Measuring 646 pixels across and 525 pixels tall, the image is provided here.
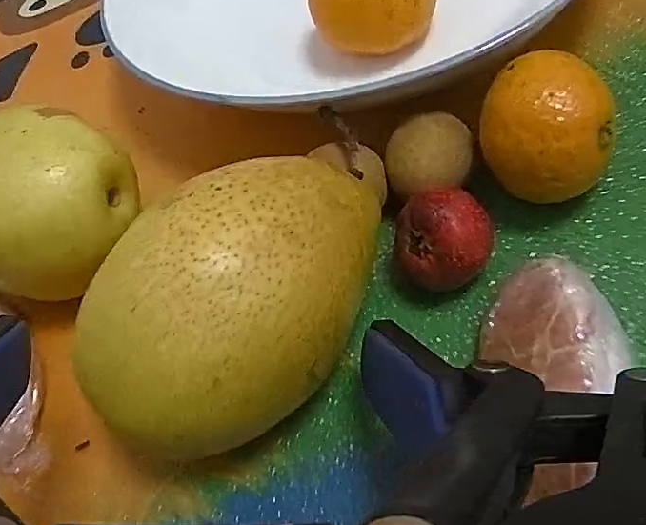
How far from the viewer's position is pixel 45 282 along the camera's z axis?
201mm

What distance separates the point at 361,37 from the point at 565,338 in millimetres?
120

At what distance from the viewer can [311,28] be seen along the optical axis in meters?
0.254

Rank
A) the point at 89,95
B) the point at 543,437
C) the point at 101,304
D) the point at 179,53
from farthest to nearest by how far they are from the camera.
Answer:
the point at 89,95 → the point at 179,53 → the point at 101,304 → the point at 543,437

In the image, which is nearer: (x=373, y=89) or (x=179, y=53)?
(x=373, y=89)

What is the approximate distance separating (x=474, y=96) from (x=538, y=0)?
4.1 centimetres

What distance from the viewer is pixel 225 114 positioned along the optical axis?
25.4 cm

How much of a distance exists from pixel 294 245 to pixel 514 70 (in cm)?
7.5

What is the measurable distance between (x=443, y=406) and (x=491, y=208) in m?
0.106

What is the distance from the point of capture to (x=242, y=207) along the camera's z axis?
0.504 ft

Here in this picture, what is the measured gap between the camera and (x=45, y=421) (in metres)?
0.203

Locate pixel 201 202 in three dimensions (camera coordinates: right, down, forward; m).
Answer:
(-0.027, -0.013, 0.156)

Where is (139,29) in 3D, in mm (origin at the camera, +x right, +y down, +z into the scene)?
(-66, -84, 242)

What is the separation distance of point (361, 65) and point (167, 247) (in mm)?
113

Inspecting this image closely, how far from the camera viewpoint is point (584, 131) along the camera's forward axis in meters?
0.167

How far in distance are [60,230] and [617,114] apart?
169mm

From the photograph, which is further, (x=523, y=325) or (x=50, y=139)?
(x=50, y=139)

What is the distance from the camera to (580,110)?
0.546ft

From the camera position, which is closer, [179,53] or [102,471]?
[102,471]

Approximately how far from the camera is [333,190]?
0.538 ft

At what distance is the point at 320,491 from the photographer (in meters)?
0.171

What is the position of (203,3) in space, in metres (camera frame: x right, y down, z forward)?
(-0.047, -0.104, 0.269)

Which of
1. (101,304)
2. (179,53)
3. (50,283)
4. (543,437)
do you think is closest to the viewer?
(543,437)
